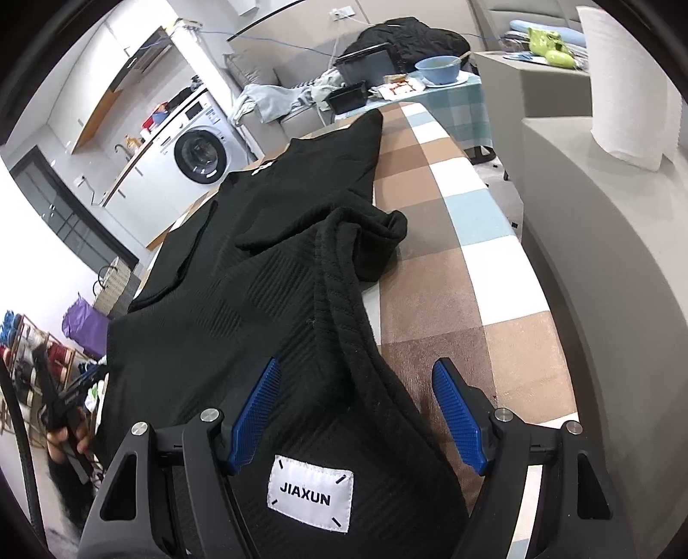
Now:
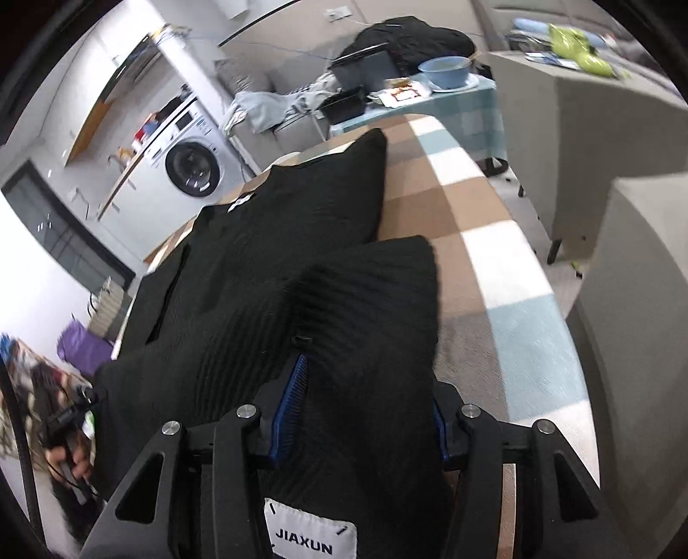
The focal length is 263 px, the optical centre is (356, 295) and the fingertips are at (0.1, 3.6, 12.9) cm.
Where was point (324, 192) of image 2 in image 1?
[332, 158]
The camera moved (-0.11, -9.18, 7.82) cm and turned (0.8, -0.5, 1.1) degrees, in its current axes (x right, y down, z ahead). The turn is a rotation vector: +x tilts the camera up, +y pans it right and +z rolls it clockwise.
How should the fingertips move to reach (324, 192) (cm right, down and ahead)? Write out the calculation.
Same point in image 1: (332, 158)
Lens distortion: too large to triangulate
Depth by eye ≈ 25.3 cm
Right of the camera ≈ -3.3 cm
Down from the camera ≈ -10.5 cm
Offset = (right, down, depth) - fingertips = (-3.3, -10.5, 25.3) - (0.1, 3.6, 12.9) = (-3.4, -14.1, 12.4) cm
Between the fingers? no
